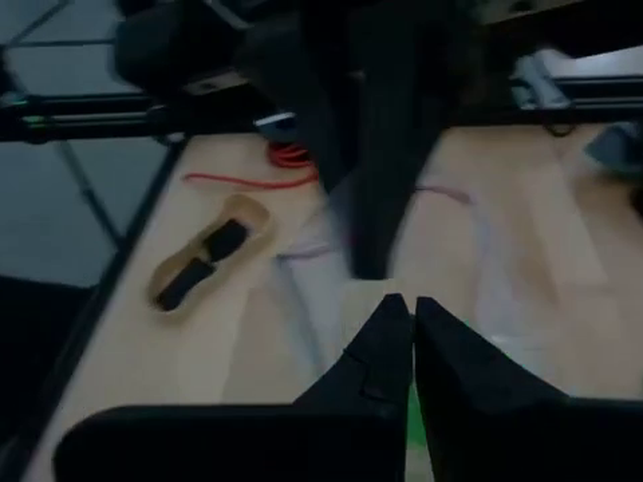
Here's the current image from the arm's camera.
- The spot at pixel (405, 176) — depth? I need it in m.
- around 0.132 m
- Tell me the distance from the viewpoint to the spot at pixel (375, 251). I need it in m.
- around 0.130 m
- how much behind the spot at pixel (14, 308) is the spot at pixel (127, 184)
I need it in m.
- around 0.136 m
